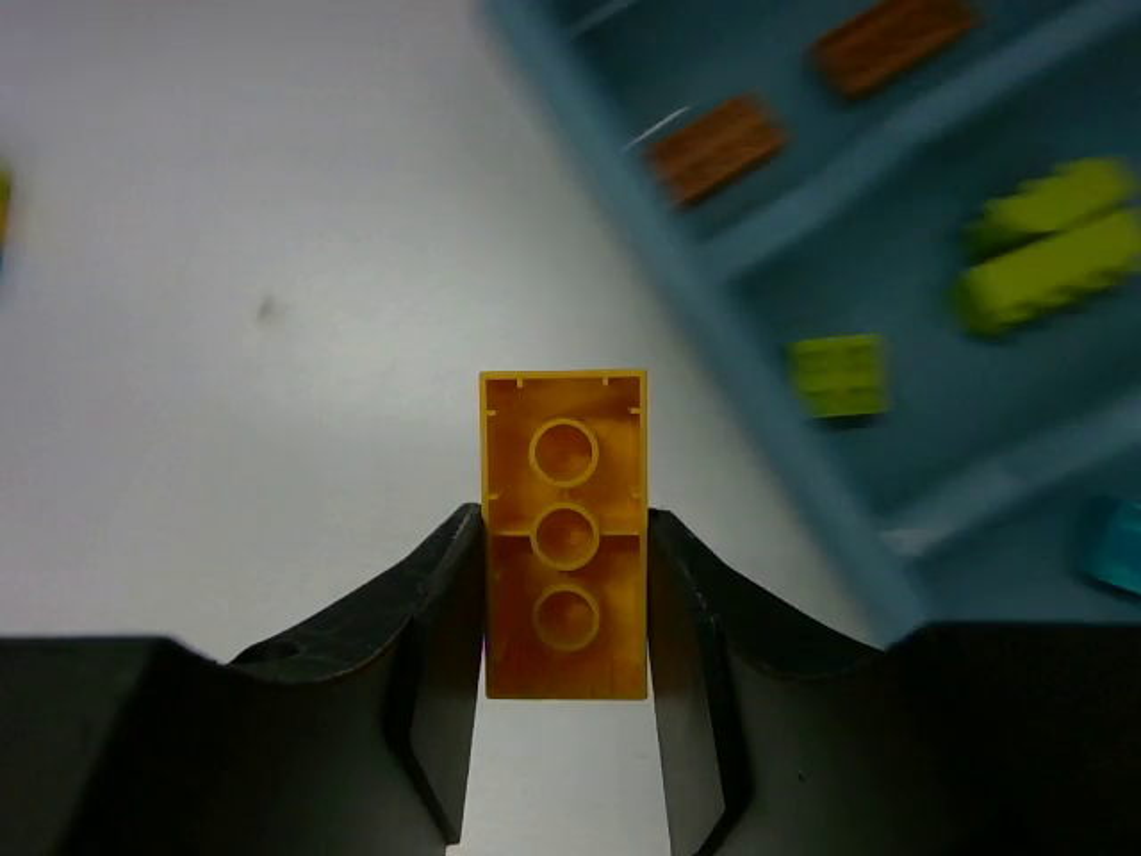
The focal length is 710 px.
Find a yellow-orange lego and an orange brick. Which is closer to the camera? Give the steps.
Yellow-orange lego: pixel (564, 432), depth ≈ 13.7 cm
Orange brick: pixel (735, 138), depth ≈ 29.8 cm
Compare the depths: 13.7 < 29.8
Closer to the camera: yellow-orange lego
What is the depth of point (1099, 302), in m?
0.283
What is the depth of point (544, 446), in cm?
13.7
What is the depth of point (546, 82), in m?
0.230
